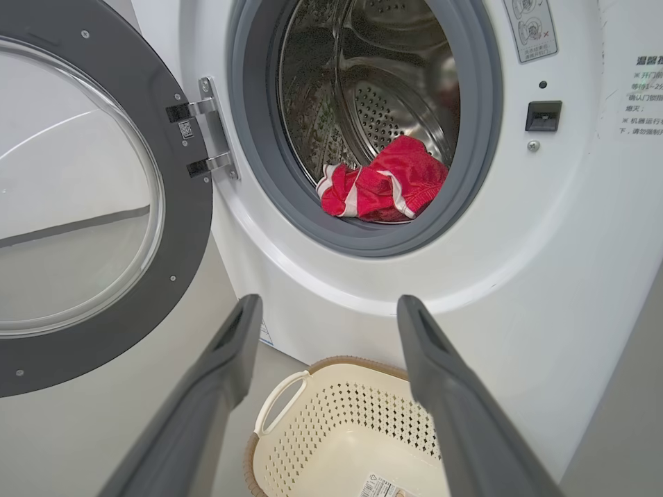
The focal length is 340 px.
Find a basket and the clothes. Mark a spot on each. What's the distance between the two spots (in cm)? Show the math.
Basket: at (346, 417), depth ≈ 54.0 cm
Clothes: at (385, 183), depth ≈ 45.5 cm
Gap across the image ≈ 35.8 cm
Depth gap = 54.0 - 45.5 = 8.5 cm
Distance = √(gap across the image² + depth gap²) = √(35.8² + 8.5²) = 36.8 cm
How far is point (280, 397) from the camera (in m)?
0.494
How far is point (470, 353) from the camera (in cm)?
38.7
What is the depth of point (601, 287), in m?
0.269
